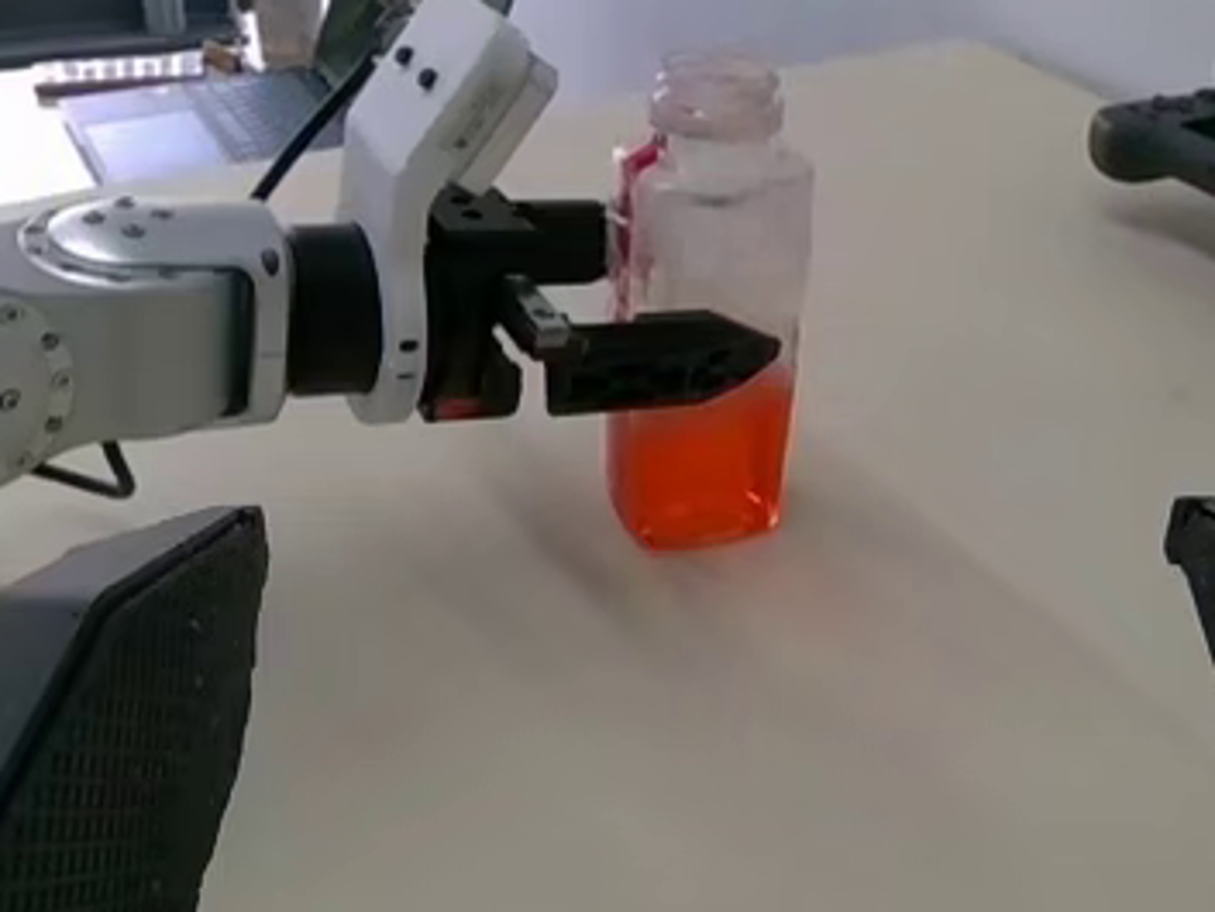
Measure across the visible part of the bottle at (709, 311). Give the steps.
Real size ≈ 15.5 cm
Edges: (702, 547), (717, 55)
Size in the image = √((717 - 702)² + (547 - 55)²) = 492 px
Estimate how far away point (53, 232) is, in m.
0.324
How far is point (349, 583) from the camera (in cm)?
42.1
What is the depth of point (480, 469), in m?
0.470
